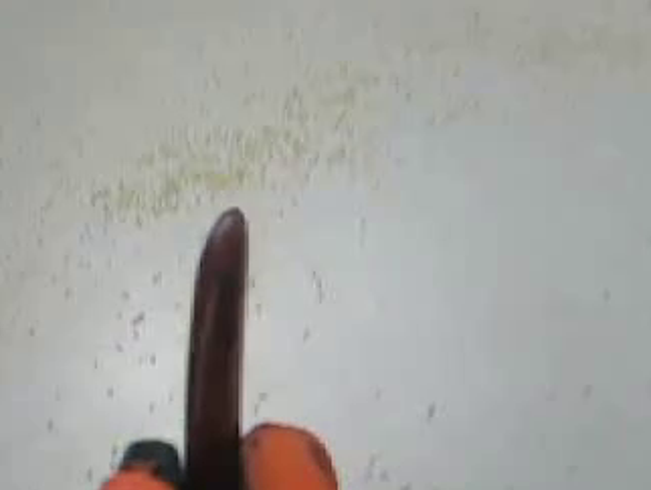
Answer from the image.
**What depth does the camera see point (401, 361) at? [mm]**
287

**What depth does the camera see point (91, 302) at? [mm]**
322

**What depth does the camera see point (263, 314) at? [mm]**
307

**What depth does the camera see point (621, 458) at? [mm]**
256

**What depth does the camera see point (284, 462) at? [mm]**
110

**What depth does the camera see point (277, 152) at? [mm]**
360

